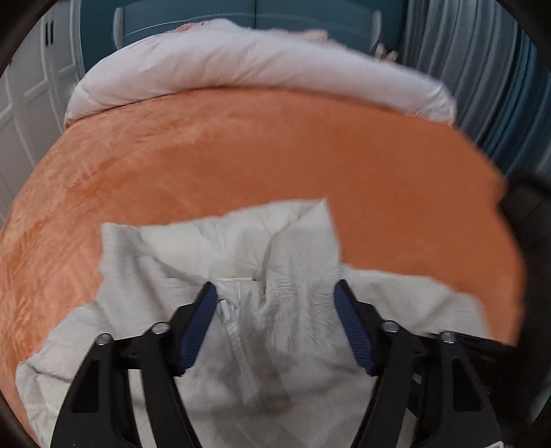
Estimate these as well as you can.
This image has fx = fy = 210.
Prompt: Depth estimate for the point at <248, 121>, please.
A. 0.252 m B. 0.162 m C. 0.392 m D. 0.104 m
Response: C

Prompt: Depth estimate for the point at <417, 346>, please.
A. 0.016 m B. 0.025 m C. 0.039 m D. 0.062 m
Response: D

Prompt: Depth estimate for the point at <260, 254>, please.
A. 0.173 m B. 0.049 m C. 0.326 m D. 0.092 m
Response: A

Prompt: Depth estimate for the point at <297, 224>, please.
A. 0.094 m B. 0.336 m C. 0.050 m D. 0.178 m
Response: D

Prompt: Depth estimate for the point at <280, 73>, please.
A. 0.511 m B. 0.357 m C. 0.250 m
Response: A

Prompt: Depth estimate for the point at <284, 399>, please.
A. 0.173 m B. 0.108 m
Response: B

